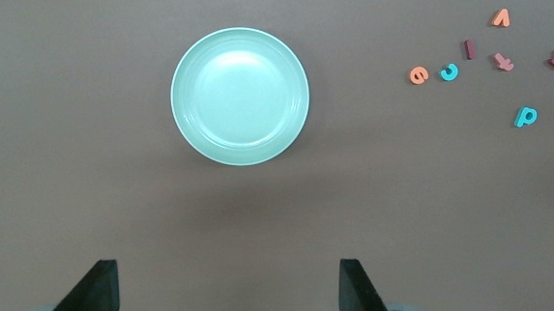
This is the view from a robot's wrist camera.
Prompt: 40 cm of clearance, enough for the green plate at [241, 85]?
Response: Yep

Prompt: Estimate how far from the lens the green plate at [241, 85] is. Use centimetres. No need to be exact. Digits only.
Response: 55

